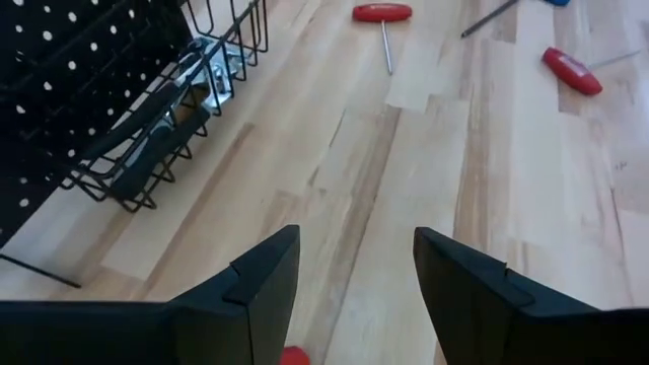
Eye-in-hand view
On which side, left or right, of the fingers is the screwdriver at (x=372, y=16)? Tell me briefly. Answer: Should be right.
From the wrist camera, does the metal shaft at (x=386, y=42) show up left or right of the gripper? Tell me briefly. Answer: For the metal shaft at (x=386, y=42), it's right.
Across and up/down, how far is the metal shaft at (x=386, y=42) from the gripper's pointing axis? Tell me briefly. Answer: Go 6 centimeters right and 8 centimeters up.
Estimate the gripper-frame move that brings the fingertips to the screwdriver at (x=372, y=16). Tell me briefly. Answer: Go 5 centimeters right, 12 centimeters up and 38 centimeters forward.
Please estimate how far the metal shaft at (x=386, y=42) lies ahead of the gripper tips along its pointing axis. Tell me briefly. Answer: 35 centimeters forward.
